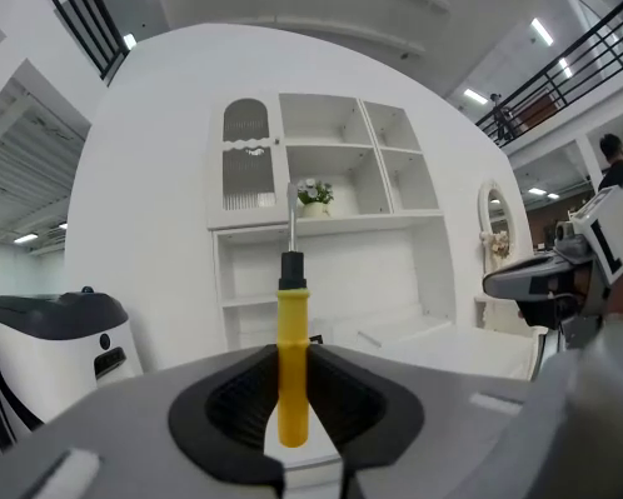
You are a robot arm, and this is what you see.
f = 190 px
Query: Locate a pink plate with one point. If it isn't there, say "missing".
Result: missing
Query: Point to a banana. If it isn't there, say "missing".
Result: missing
Query: Find a screwdriver. Give the pixel, then the depth in centimeters. If it isn't there, say "missing".
Result: (290, 313), 10.5 centimeters
Query: What's the range from the camera to the point at (169, 284) in centimeters?
Result: 72.6 centimeters
